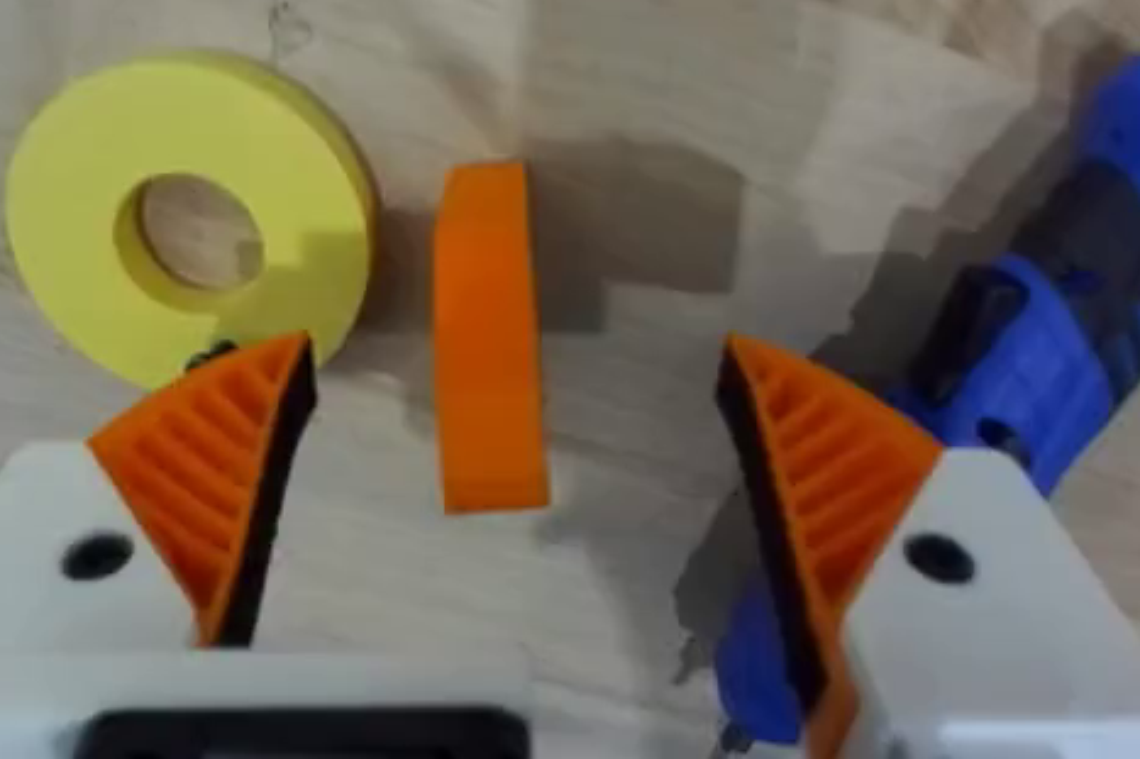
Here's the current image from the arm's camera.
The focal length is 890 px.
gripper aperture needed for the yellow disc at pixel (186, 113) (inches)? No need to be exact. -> Just about 4 inches.
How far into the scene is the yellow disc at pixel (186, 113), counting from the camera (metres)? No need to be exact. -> Its depth is about 0.21 metres.
